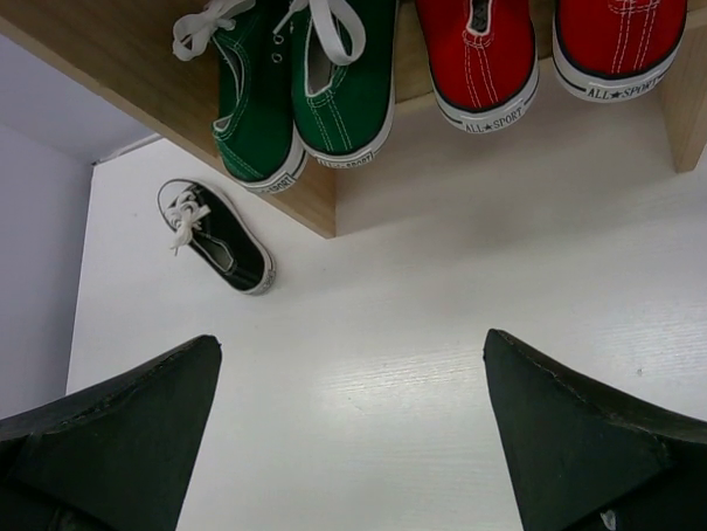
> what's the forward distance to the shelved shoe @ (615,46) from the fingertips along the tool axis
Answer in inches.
5.9 in.
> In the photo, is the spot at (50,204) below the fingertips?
No.
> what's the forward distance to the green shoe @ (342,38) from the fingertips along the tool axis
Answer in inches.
7.7 in.
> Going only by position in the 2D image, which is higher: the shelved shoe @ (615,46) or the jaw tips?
The shelved shoe @ (615,46).
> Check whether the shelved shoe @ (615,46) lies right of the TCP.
Yes.
